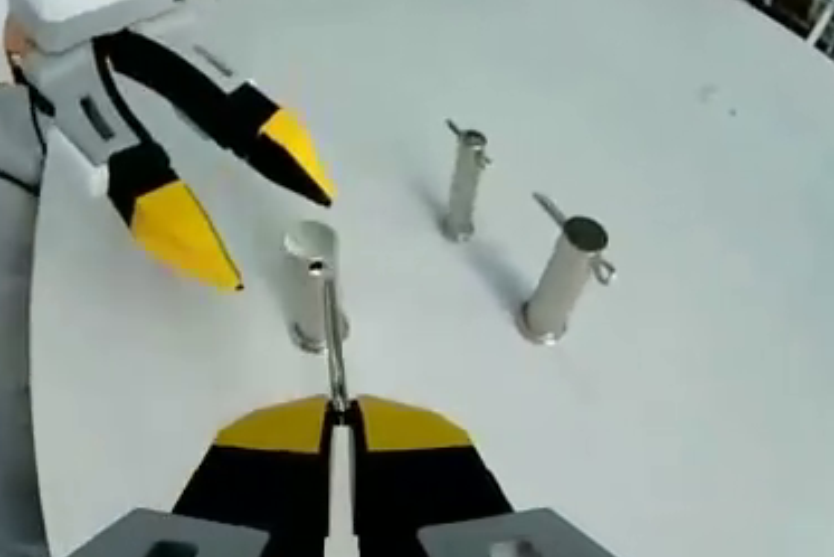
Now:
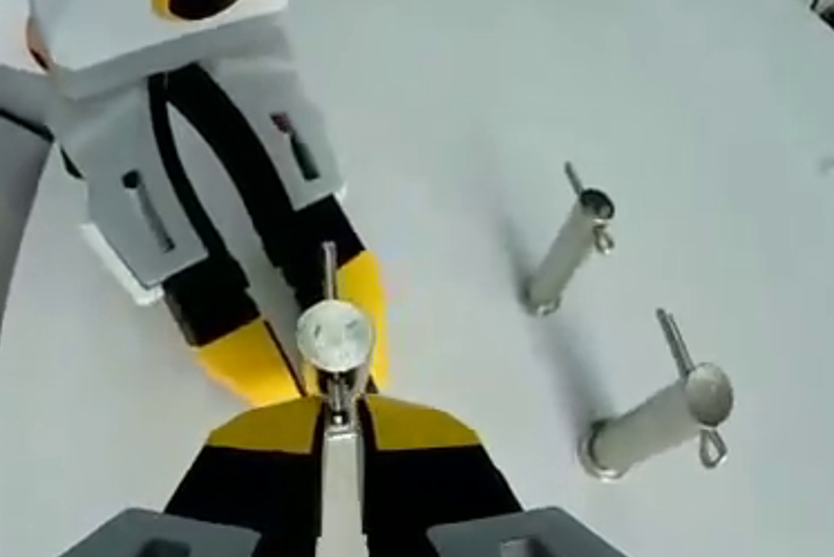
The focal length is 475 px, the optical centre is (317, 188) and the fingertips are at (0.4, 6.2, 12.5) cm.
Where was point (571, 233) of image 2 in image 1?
[465, 170]
